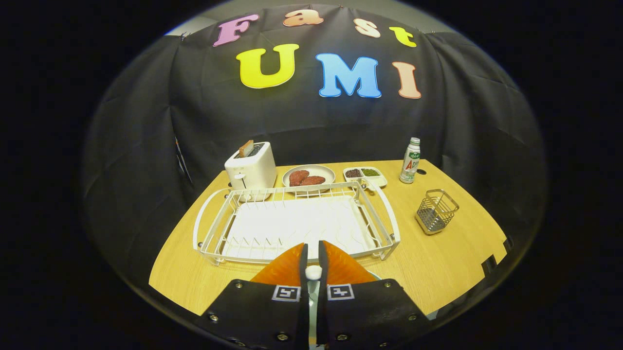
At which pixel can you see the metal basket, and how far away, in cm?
(436, 211), 31.4 cm

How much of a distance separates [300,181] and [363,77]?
0.698 m

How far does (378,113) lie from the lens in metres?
0.751

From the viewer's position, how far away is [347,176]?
2.013 feet

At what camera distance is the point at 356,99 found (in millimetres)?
701

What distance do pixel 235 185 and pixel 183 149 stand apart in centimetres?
63.9

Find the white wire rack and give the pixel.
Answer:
(297,221)

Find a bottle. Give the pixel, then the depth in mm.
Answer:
(409,167), 530 mm

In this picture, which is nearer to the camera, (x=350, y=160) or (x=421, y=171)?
(x=421, y=171)

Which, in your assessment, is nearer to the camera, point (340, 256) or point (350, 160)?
point (340, 256)

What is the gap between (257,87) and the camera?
0.612 meters

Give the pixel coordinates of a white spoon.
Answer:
(313,272)

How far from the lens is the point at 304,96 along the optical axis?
0.670 m

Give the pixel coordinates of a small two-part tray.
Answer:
[364, 175]

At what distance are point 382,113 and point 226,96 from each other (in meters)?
0.832

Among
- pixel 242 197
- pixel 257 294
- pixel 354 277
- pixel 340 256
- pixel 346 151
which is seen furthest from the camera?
pixel 346 151

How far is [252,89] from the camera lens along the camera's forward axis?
61.1 centimetres

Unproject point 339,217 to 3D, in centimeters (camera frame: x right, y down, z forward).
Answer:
(6.7, 11.3, 42.0)

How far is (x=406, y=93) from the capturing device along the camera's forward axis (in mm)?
685

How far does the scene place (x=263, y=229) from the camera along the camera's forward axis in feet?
1.279

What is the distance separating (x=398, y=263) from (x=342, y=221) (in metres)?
0.193

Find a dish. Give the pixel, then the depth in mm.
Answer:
[313, 171], 681 mm

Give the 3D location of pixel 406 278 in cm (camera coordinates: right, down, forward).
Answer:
(17.9, 22.1, 21.7)
